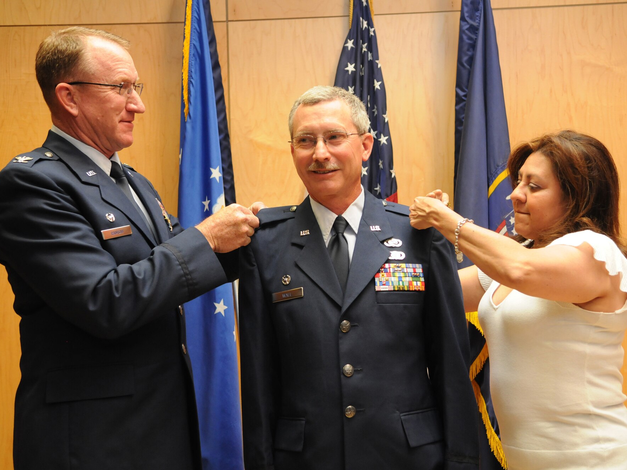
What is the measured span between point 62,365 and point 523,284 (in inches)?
54.4

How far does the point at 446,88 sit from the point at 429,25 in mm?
376

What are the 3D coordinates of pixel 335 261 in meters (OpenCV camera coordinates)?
(0.07, 0.08, 1.84)

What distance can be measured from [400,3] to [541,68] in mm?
908

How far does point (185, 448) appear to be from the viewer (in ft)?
6.12

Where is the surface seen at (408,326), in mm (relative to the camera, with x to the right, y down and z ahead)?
(286, 276, 1756)

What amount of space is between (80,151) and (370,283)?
1.05m

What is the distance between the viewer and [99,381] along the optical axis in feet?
5.62

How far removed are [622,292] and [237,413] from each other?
6.63 feet

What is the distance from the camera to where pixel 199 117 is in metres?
3.29

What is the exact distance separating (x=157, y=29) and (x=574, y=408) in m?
3.01

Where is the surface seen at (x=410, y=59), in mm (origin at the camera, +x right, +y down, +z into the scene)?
(568, -1029, 3411)

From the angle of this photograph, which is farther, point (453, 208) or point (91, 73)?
point (453, 208)

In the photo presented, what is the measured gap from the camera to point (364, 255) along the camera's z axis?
1805 millimetres

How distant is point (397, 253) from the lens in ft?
6.01

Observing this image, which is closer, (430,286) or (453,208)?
(430,286)

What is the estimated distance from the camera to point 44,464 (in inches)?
65.9

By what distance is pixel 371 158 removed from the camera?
10.8ft

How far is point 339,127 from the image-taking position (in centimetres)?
191

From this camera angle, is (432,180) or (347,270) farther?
(432,180)

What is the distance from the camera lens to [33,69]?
3454 mm
